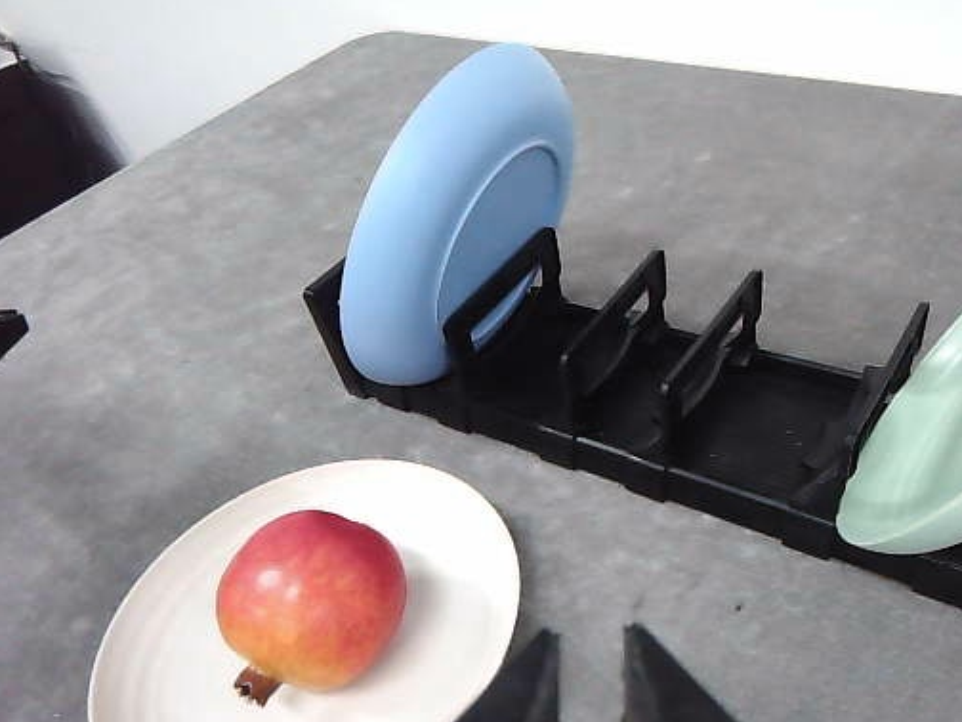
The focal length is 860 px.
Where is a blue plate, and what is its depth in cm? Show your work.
Location: (472, 176)
Edges: (347, 350), (554, 75)
Size in pixels = sqrt((554 - 347)^2 + (350 - 75)^2) = 344 px
Real size: about 18.2 cm
Depth = focal length * real size / size in pixels = 860 * 18.2 / 344 = 45.5 cm
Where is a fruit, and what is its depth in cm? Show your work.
Location: (312, 594)
Edges: (218, 624), (403, 577)
Size in pixels = sqrt((403 - 218)^2 + (624 - 577)^2) = 191 px
Real size: about 8.0 cm
Depth = focal length * real size / size in pixels = 860 * 8.0 / 191 = 36.0 cm
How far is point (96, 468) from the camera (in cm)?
54.7
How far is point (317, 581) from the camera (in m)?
0.367
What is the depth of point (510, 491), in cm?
48.2
